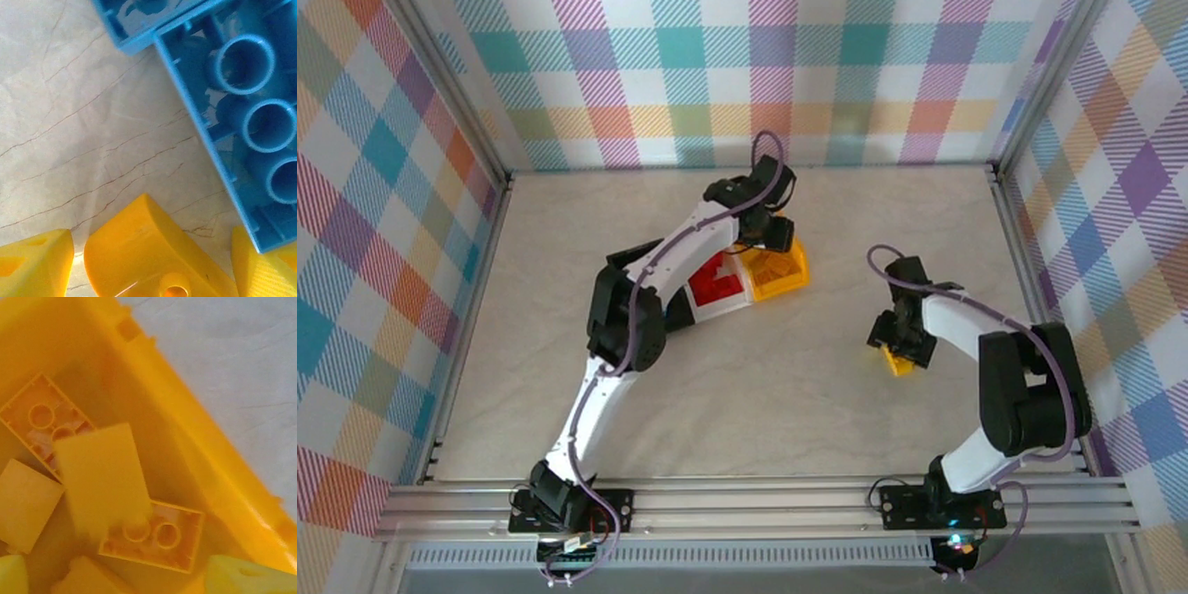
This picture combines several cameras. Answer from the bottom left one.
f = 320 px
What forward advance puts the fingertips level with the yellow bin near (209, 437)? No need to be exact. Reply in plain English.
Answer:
Along the gripper's pointing direction, the yellow bin near (209, 437) lies ahead of the fingertips by 4 centimetres.
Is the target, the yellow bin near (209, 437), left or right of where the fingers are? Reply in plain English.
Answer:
With the gripper as reference, the yellow bin near (209, 437) sits to the right.
